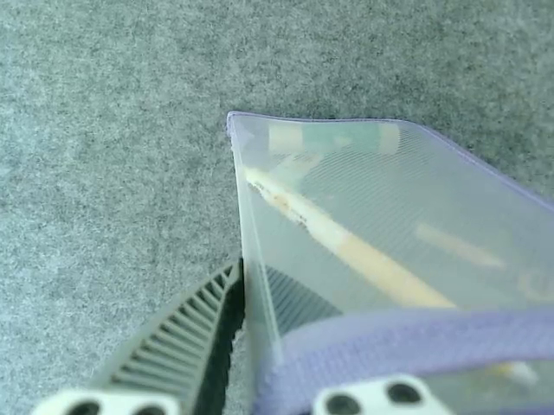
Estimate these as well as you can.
If I'm looking through this camera, how far away is the pouch at column 381, row 226 in centimeters?
19.7 cm.
Can you tell if the point at column 205, row 34 is more than 40 cm away from the camera? (Y/N)
N.
How far from the camera would you say the point at column 250, row 79 is in centimeters?
26.2 cm.
Estimate how far from the lens the point at column 147, row 339 is. Measure in centimeters.
9.2 cm.
I'd like the distance from the camera to the point at column 286, row 201. Measure in centimeters.
20.5 cm.
